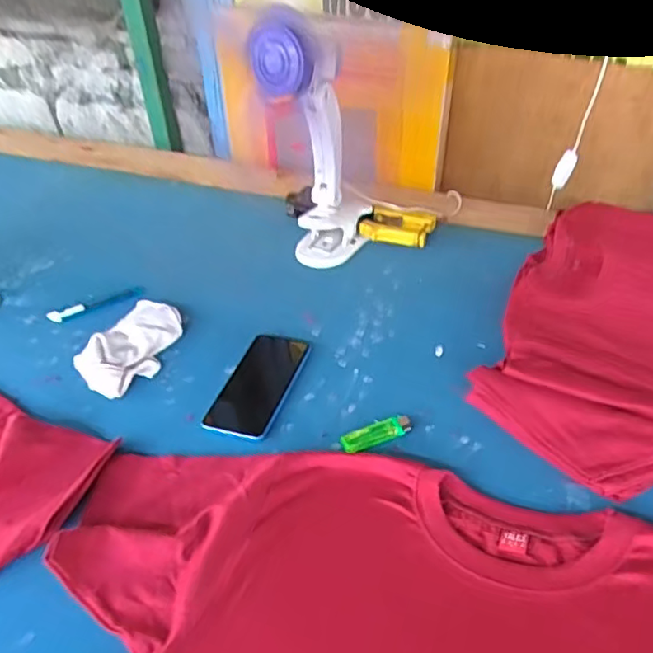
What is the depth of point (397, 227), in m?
0.900
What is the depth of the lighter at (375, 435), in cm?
64.9
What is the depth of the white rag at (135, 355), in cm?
74.4
